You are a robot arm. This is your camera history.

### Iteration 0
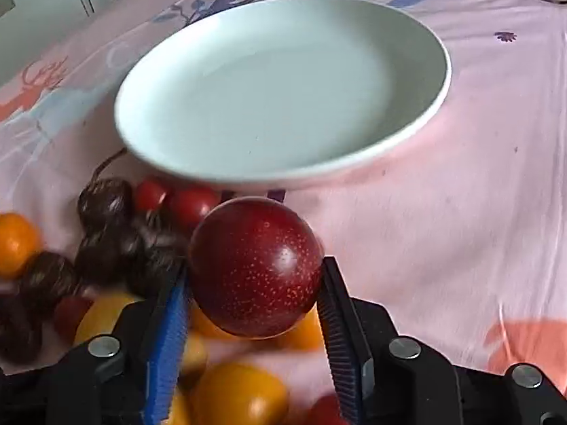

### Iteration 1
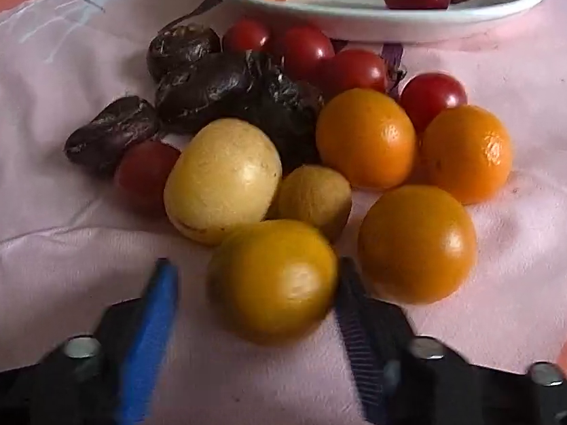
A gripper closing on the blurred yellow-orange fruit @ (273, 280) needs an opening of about 35 millimeters.

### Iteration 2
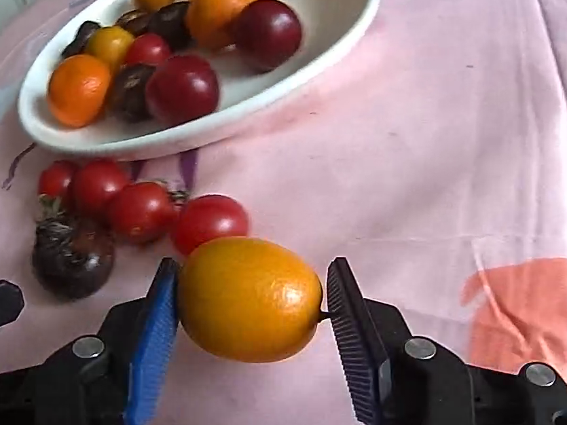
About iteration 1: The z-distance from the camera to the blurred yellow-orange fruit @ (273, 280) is 104 millimeters.
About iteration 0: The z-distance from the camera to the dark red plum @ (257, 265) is 94 millimeters.
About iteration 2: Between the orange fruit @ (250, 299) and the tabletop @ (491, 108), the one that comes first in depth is the orange fruit.
